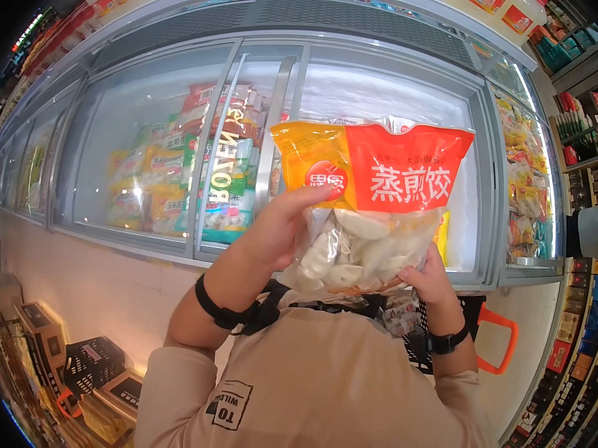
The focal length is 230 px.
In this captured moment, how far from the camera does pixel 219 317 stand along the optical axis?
0.884 feet

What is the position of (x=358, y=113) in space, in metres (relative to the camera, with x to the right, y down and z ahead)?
(0.243, -0.462, 0.855)

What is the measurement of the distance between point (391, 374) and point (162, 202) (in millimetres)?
946

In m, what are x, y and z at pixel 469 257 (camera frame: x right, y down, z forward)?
(0.532, 0.103, 0.573)

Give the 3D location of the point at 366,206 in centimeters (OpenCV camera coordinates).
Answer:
(7.1, -1.9, 23.6)

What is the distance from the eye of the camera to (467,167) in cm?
60.6

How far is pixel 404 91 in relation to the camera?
2.175 ft

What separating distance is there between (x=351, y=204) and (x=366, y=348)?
19.4cm

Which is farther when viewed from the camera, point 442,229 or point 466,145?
point 442,229

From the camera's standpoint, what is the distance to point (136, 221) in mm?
767

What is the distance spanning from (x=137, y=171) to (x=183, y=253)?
20.75 inches

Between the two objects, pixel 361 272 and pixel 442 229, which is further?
pixel 442 229

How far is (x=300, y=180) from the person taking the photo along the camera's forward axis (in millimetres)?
241

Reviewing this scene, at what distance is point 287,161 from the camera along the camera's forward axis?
244 mm

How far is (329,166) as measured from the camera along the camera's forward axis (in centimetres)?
23.8

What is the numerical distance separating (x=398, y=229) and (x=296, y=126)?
6.09 inches

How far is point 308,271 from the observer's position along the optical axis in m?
0.26

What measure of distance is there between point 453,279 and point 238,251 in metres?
0.64

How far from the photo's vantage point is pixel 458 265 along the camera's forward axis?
0.62 m

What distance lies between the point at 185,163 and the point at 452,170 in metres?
0.79
